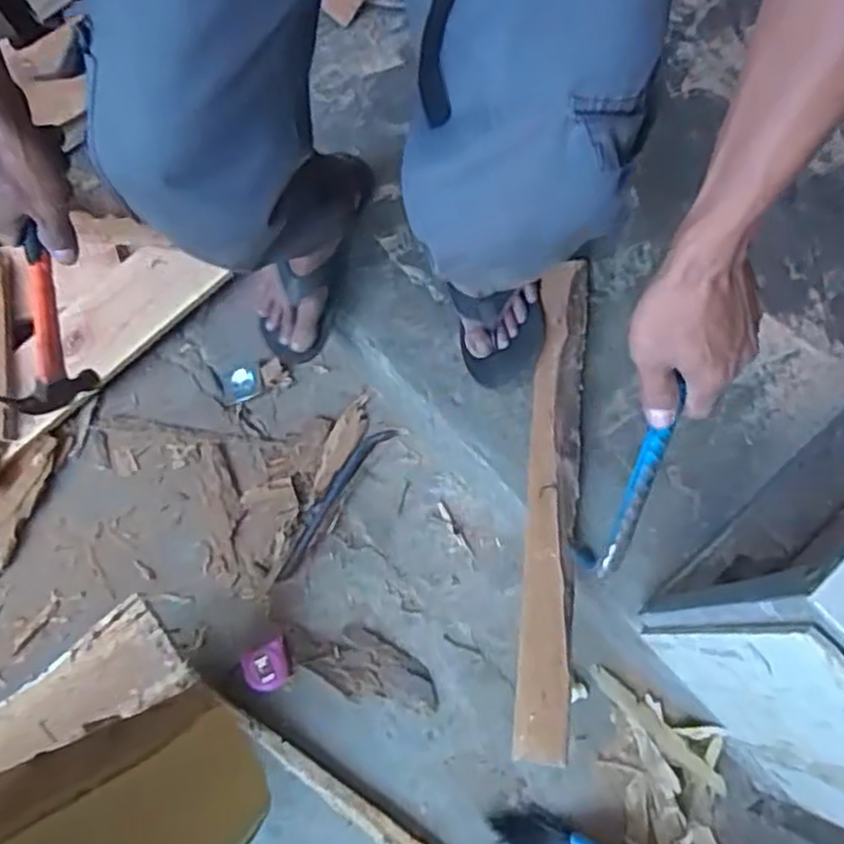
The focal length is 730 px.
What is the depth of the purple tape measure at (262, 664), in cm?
95.1
